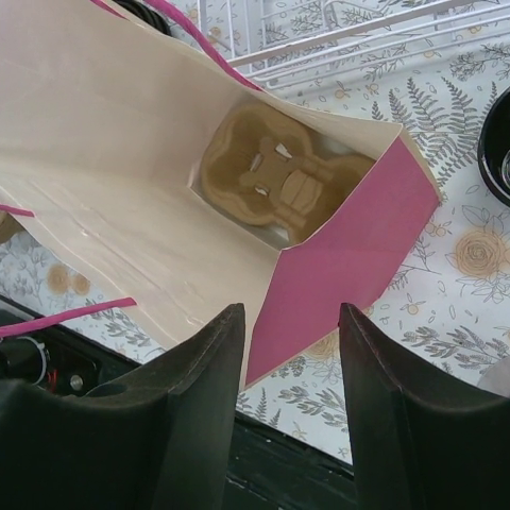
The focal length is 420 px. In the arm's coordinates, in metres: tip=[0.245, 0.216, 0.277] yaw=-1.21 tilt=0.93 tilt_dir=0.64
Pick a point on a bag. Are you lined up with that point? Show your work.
Bag: at (89, 117)
Going straight down, the gripper lands at: (387, 284)
Error right in the picture ≈ -0.156 m
Error up in the picture ≈ 0.109 m
Picture right, in the arm's axes = (cos(yaw), sin(yaw)) = (cos(-1.21), sin(-1.21)) = (0.353, -0.936)
Picture up, in the arm's axes = (-sin(yaw), cos(yaw)) = (0.936, 0.353)
Move = error right × picture right + error up × picture up = -0.156 × (0.353, -0.936) + 0.109 × (0.936, 0.353) = (0.047, 0.184) m
New position = tip + move = (0.245, 0.216) + (0.047, 0.184) = (0.292, 0.400) m
Length of the move = √(0.047² + 0.184²) = 0.190 m
Lined up (within 0.02 m)? 0.190 ≥ 0.02, so no
